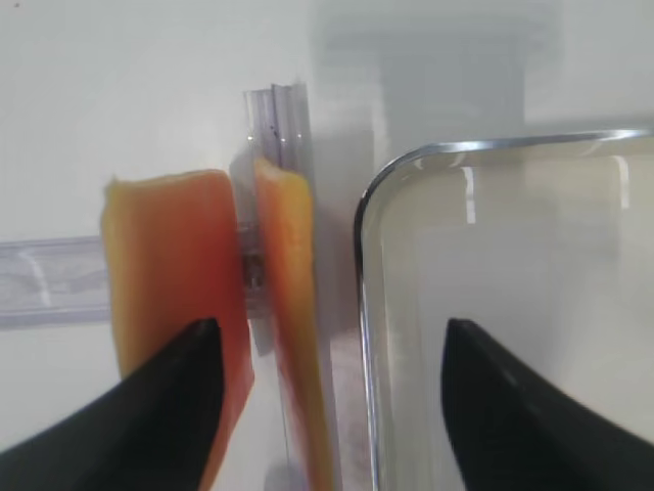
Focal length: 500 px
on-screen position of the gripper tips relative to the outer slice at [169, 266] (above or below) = below
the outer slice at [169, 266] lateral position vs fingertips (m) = left 0.037
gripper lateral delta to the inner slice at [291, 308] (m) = left 0.009
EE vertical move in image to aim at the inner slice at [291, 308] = up
